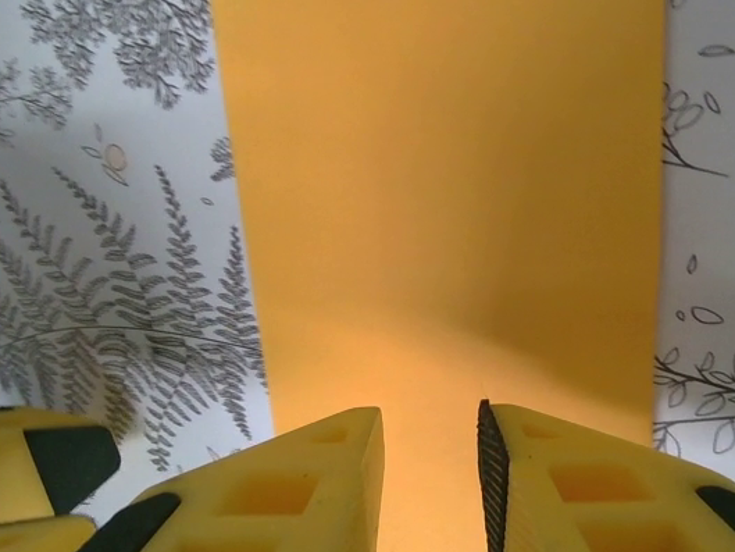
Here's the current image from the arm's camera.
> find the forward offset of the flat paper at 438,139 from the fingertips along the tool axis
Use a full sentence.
The forward offset of the flat paper at 438,139 from the gripper's fingertips along the tool axis is 3.6 cm.
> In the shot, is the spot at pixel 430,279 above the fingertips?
Yes.
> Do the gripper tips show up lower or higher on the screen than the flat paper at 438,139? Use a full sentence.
The gripper tips are lower in the 2D image.
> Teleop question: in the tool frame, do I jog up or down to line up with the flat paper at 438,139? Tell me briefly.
Go up.
